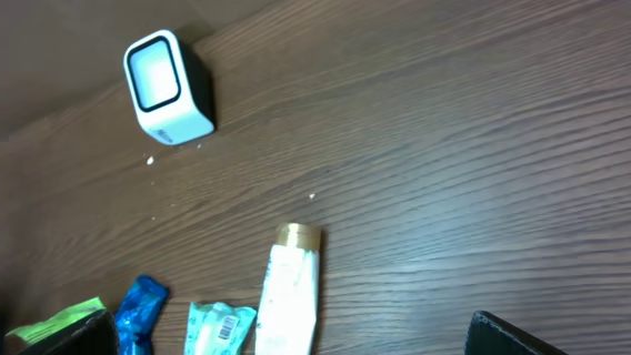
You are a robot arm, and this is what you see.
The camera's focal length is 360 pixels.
Question: Would lifting the white barcode scanner straight up in the picture leave it on the right side of the image?
Answer: No.

Question: If the picture were flipped upside down, would the white tube be above the white barcode scanner?
Answer: Yes.

Question: Cropping steadily from the left border, which object starts losing pixels first: the white tube or the white barcode scanner?
Answer: The white barcode scanner.

Question: If you cropped rows off the bottom of the photo one at a time, which of the white tube or the white barcode scanner would disappear first?
Answer: The white tube.

